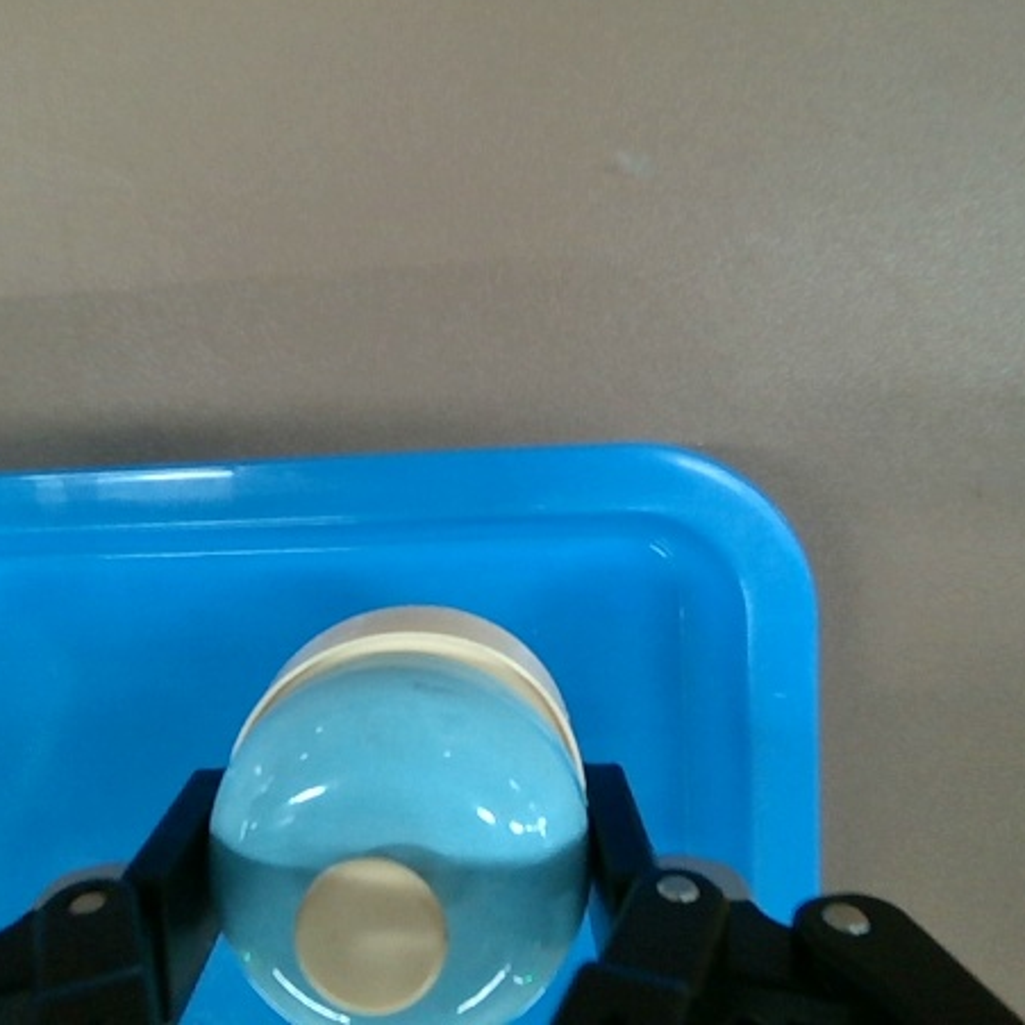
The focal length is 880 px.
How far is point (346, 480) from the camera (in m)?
0.182
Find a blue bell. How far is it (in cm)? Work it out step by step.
Location: (410, 776)
Endpoints: (212, 815), (587, 815)
Span in pixels = 587 - 212 = 375 px
Real span: about 5.5 cm
Distance from the camera = focal length * real span / span in pixels = 880 * 5.5 / 375 = 12.9 cm
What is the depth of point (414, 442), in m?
0.212
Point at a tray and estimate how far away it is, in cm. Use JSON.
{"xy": [778, 614], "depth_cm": 17.5}
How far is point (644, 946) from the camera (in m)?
0.099
